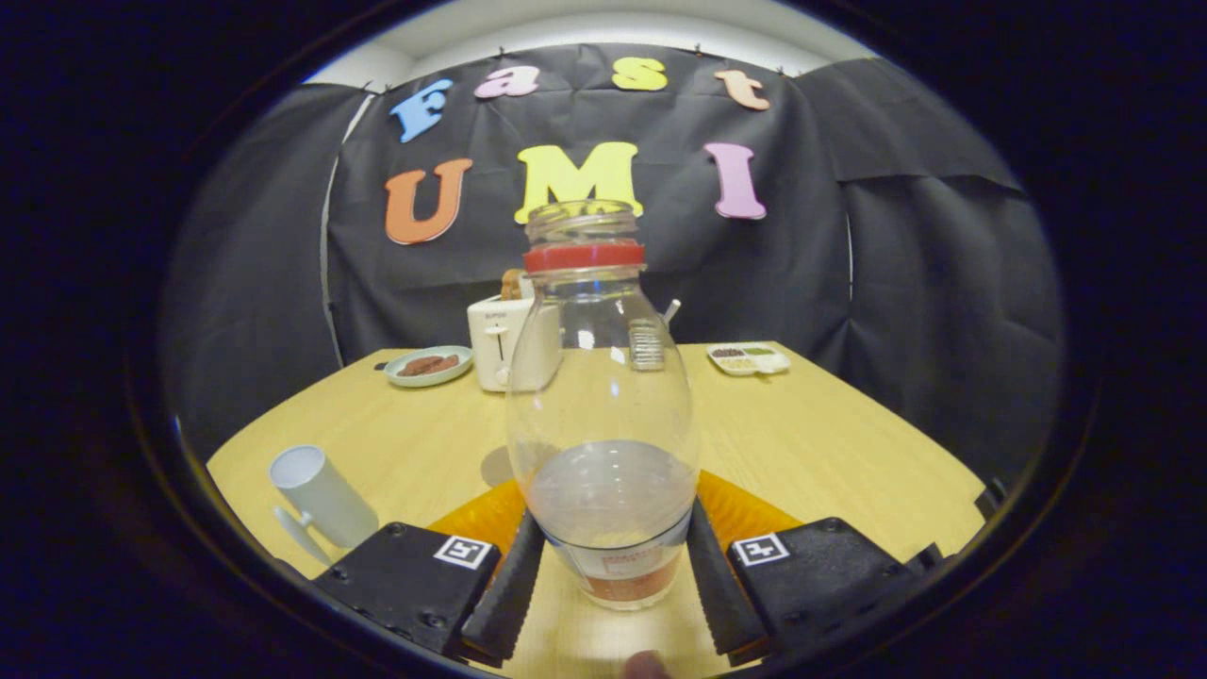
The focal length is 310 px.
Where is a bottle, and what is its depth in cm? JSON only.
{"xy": [601, 449], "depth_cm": 8.3}
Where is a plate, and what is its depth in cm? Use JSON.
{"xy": [748, 356], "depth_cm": 58.8}
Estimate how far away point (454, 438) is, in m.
0.376
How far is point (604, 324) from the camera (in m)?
0.083
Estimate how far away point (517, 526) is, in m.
0.091
